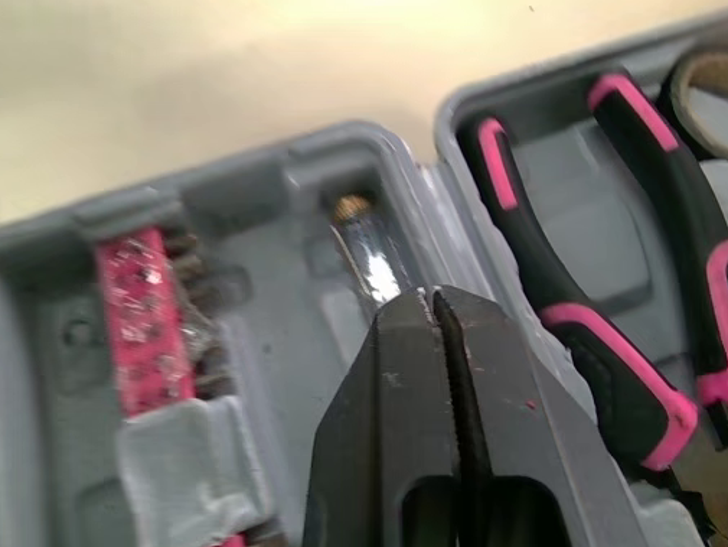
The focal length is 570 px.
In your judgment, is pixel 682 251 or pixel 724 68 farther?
pixel 724 68

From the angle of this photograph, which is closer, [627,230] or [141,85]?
[627,230]

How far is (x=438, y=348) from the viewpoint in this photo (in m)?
0.074

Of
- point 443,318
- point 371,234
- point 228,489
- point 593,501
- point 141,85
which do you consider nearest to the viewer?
point 593,501

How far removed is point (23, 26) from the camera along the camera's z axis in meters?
0.188

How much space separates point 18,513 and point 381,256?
3.91 inches

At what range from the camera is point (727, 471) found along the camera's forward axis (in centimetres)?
12.1

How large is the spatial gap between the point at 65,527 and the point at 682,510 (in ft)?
0.452

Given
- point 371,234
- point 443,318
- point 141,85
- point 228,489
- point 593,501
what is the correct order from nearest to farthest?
1. point 593,501
2. point 443,318
3. point 228,489
4. point 371,234
5. point 141,85

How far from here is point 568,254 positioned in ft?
0.483

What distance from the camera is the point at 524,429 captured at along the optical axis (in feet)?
0.202

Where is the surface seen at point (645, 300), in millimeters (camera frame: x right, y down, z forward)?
(72, 7, 142)

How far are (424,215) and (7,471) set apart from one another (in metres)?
0.111

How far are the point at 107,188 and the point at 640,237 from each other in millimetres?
150

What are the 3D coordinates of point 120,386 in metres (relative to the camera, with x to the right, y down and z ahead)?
(-0.056, 0.026, 0.132)

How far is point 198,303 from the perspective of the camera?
14.6 cm

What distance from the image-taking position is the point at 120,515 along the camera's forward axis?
0.133 m

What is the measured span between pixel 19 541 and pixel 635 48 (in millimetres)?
198

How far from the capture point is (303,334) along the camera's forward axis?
0.145m

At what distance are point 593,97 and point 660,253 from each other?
0.048m

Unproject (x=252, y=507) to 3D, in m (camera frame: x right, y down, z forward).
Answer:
(-0.024, 0.051, 0.125)

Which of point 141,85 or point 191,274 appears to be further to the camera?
point 141,85

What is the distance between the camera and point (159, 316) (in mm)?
138
